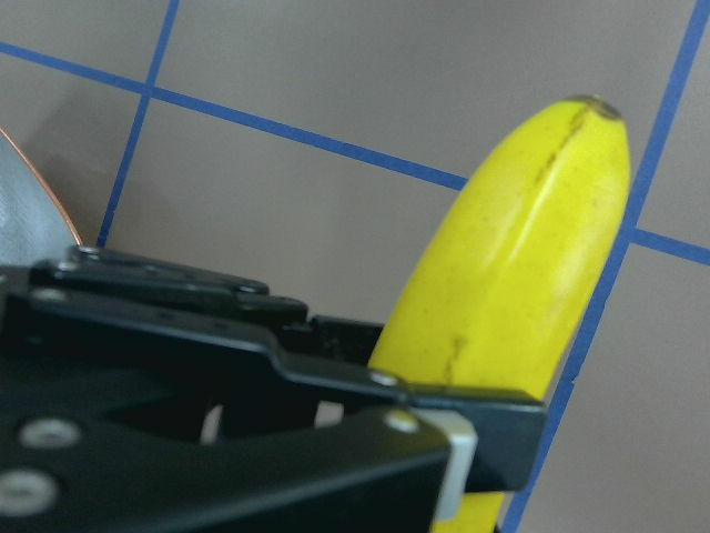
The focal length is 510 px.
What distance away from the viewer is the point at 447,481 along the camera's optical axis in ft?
0.273

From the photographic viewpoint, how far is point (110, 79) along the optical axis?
18.32 inches

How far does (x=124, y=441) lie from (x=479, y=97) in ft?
1.163

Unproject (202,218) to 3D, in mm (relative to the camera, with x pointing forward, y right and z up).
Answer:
(432, -129, 39)

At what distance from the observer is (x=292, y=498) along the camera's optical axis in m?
0.062

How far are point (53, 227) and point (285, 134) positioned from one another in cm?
20.2

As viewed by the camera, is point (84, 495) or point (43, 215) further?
point (43, 215)

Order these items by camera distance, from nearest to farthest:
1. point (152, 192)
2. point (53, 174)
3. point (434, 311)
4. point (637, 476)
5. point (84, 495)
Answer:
point (84, 495) < point (434, 311) < point (637, 476) < point (152, 192) < point (53, 174)

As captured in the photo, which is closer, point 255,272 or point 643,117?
point 643,117

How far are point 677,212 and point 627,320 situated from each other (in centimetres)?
7.6

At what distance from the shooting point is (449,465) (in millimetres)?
82

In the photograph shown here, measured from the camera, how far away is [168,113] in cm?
44.5

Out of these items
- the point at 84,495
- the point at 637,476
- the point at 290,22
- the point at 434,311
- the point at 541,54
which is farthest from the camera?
the point at 290,22

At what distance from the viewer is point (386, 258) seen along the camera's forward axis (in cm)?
38.3

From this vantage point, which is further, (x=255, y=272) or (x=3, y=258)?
(x=3, y=258)

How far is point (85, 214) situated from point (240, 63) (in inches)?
7.84

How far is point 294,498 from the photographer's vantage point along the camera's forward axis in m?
0.062

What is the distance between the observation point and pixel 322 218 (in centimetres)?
40.0

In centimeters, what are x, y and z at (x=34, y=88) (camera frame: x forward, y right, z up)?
(49.2, -31.0, 17.0)

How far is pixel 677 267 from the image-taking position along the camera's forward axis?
0.326 metres

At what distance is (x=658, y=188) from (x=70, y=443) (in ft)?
1.187

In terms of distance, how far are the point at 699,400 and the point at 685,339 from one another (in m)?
0.039

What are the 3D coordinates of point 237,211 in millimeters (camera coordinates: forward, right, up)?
(422, -97, 44)
